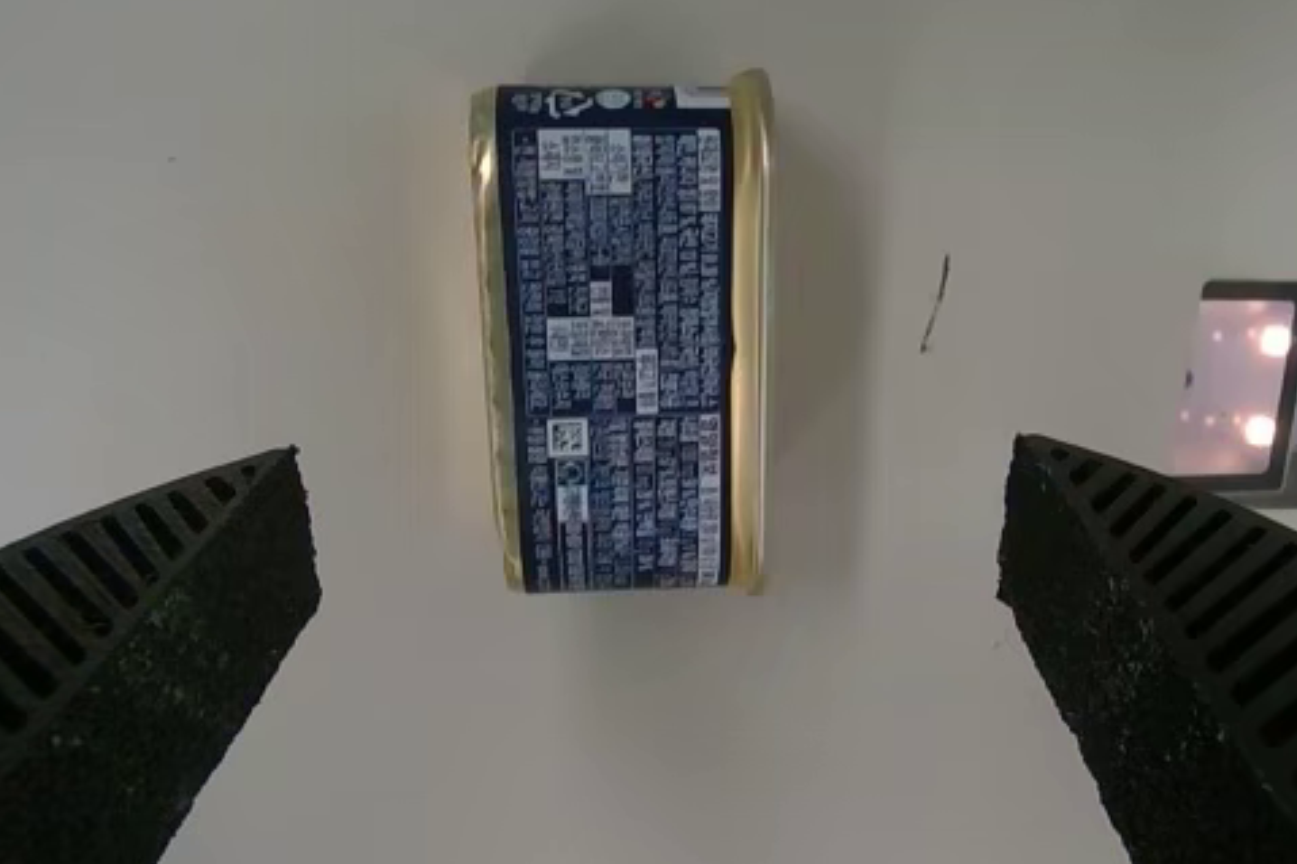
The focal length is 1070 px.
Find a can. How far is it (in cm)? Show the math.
Location: (621, 196)
Opposite edges: (620, 86), (627, 585)
Span in pixels = √((627 - 620)² + (585 - 86)²) = 499 px
True span ≈ 8.9 cm
Distance from the camera = focal length × true span / span in pixels = 1070 × 8.9 / 499 = 19.1 cm
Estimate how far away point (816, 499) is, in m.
0.26
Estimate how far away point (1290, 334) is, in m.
0.27
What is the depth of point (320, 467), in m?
0.24
